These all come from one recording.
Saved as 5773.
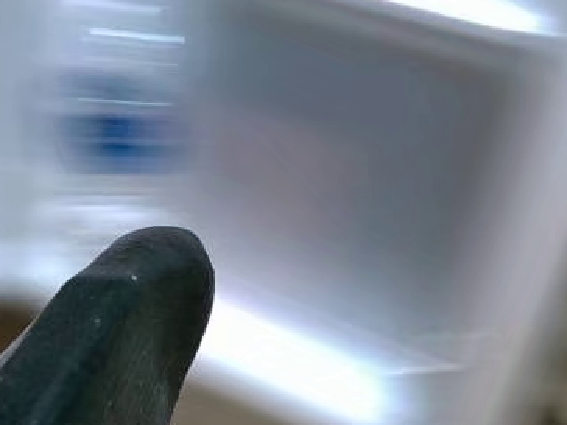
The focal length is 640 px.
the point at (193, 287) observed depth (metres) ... 0.10
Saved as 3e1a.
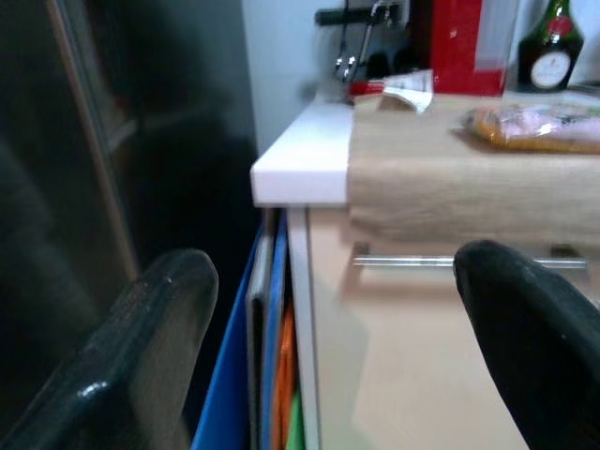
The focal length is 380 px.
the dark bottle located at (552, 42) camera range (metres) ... 0.66
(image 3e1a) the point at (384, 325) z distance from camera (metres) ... 0.43
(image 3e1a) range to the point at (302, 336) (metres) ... 0.45
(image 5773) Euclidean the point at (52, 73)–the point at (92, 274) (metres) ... 0.33
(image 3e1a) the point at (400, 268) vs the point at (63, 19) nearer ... point at (63, 19)
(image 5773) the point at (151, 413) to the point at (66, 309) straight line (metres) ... 0.02
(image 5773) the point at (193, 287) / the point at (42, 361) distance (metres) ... 0.03
